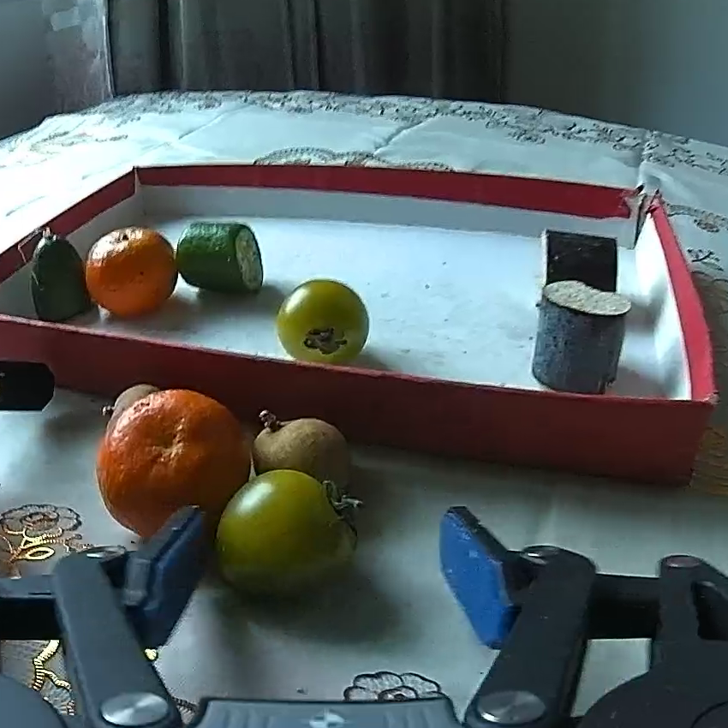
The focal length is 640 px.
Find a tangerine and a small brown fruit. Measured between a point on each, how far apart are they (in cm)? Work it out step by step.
Tangerine: pixel (175, 448), depth ≈ 17.1 cm
Small brown fruit: pixel (313, 448), depth ≈ 18.2 cm
Gap across the image ≈ 3.7 cm
Depth gap = 18.2 − 17.1 = 1.1 cm
Distance = √(gap across the image² + depth gap²) = √(3.7² + 1.1²) = 3.9 cm
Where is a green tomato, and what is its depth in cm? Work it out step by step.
Pixel: (322, 320)
Edge pixels: (278, 315), (368, 326)
Size in pixels = √((368 − 278)² + (326 − 315)²) = 91 px
True size ≈ 3.4 cm
Distance = focal length × true size ÷ size in pixels = 640 × 3.4 ÷ 91 = 23.9 cm
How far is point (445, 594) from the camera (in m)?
0.163
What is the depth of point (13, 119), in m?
0.906
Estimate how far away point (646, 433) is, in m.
0.178
